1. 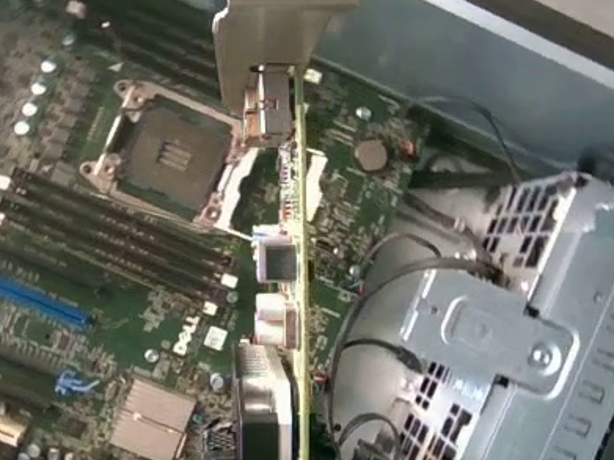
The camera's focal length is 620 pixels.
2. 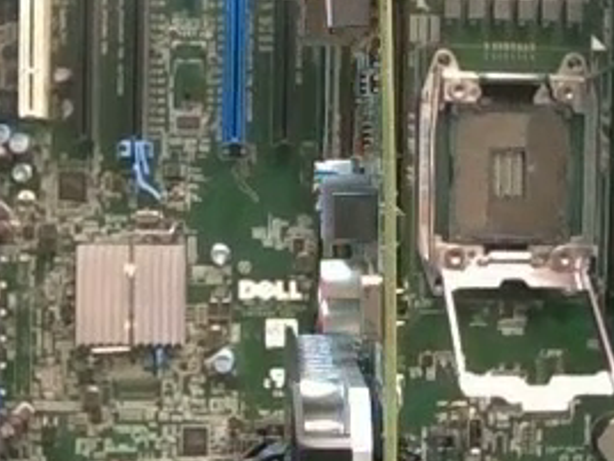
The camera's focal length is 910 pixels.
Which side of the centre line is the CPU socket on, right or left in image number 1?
left
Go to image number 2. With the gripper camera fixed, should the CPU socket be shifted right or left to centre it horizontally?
left
